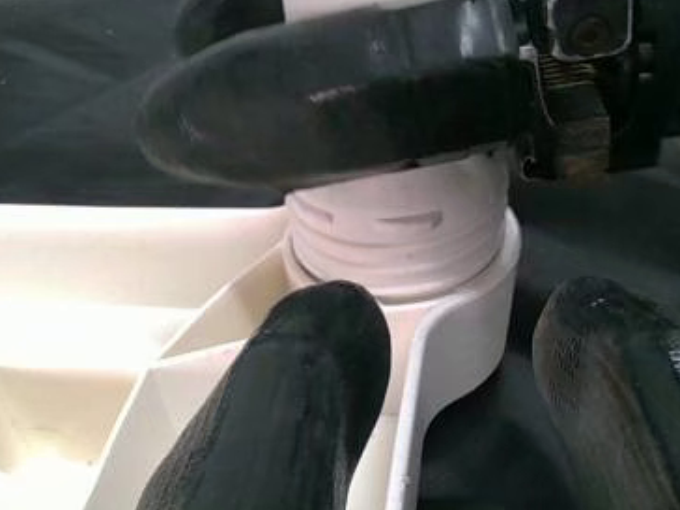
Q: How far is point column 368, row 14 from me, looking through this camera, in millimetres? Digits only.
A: 116
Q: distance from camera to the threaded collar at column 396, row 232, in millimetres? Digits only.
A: 156
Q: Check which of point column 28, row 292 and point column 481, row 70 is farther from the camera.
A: point column 28, row 292
